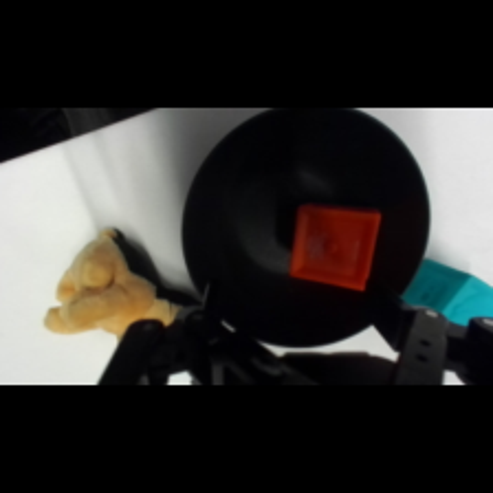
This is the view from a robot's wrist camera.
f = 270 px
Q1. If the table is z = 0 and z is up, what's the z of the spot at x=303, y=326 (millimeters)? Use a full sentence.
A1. Relative to the table, the height of the spot at x=303, y=326 is 49 mm.

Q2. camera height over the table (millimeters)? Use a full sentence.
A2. The camera is 245 mm above the table.

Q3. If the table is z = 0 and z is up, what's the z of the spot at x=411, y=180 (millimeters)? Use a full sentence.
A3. Measured up from the table, the spot at x=411, y=180 is at 59 mm.

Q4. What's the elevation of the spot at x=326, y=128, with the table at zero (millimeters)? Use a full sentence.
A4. The spot at x=326, y=128 is 39 mm above the table.

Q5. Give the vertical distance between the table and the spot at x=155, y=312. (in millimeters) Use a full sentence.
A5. Measured up from the table, the spot at x=155, y=312 is at 50 mm.

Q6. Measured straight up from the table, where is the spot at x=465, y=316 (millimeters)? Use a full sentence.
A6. The spot at x=465, y=316 is 52 mm above the table.

